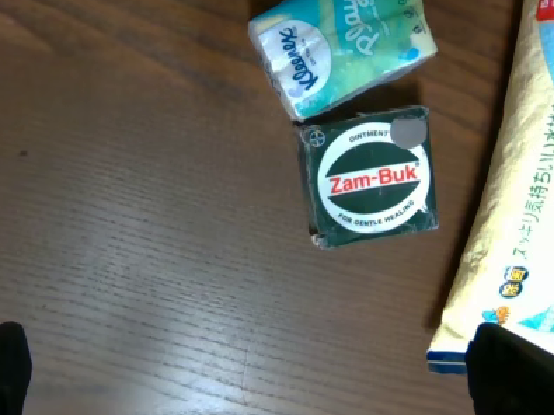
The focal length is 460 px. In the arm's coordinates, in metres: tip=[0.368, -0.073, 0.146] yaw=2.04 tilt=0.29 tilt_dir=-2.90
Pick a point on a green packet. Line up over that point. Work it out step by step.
Green packet: at (342, 37)
Spot straight below the gripper: (225, 202)
Offset right in the picture ≈ 0.052 m
Offset up in the picture ≈ 0.082 m
Picture right, in the arm's axes = (cos(yaw), sin(yaw)) = (cos(2.04), sin(2.04)) = (-0.452, 0.892)
Picture up, in the arm's axes = (-sin(yaw), cos(yaw)) = (-0.892, -0.452)
Move = offset right × picture right + offset up × picture up = 0.052 × (-0.452, 0.892) + 0.082 × (-0.892, -0.452) = (-0.097, 0.009) m
Target = tip + move = (0.368, -0.073) + (-0.097, 0.009) = (0.271, -0.064) m
Length of the move = √((-0.097)² + 0.009²) = 0.097 m
Lined up before moving (within 0.02 m)? 0.097 ≥ 0.02, so no
